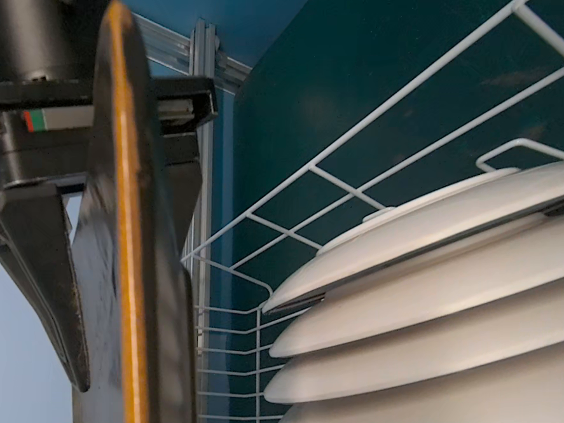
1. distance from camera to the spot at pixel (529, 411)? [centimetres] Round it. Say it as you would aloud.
Fifteen centimetres.
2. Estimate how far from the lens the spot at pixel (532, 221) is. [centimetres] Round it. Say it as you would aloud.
Twenty-one centimetres.
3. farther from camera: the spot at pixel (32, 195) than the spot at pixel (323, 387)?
No.
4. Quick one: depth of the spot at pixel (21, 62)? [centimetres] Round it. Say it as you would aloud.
Twelve centimetres.
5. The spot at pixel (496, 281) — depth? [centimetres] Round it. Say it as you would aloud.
Seventeen centimetres.
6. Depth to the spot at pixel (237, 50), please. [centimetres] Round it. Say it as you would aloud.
Seventy-six centimetres.
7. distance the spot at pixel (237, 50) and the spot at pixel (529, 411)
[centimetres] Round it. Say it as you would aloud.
Sixty-nine centimetres.
